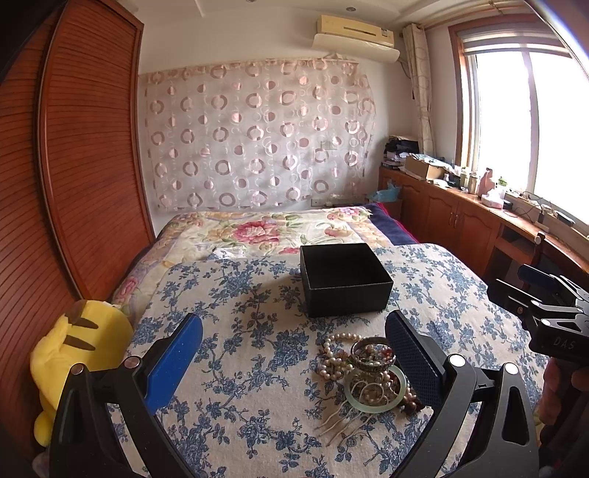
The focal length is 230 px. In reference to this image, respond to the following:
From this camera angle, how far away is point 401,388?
0.200m

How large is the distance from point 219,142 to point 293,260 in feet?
6.074

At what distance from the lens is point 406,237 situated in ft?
3.892

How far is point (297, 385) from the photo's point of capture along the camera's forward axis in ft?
0.759

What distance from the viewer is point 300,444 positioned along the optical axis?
0.164 m

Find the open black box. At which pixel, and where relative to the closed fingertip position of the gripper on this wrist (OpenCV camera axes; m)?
[344,279], offset (0.092, 0.020, 0.277)

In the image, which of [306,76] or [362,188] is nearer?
[306,76]

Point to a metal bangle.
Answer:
[372,355]

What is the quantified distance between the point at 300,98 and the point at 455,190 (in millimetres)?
1569

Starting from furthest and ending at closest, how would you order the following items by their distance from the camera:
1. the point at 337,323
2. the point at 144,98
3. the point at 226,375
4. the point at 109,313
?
the point at 144,98 → the point at 109,313 → the point at 337,323 → the point at 226,375

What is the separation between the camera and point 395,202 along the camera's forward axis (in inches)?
74.26

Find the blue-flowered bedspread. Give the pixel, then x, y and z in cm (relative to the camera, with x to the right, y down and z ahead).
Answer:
(235, 368), at (-7.3, 14.8, 25.0)

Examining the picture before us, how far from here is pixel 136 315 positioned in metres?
0.589

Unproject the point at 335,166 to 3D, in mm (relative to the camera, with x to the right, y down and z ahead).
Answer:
(411, -831, 2121)

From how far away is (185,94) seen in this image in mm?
1553

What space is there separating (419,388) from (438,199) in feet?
5.880

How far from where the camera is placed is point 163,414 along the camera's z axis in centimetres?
17.6

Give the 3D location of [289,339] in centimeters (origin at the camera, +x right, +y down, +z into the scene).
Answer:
(-0.6, 12.2, 29.5)

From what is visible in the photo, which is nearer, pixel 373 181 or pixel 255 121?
pixel 255 121

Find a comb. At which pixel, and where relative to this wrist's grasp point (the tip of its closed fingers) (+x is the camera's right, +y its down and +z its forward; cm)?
(342,419), offset (5.1, 14.5, 5.7)

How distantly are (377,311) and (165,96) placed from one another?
236.2cm
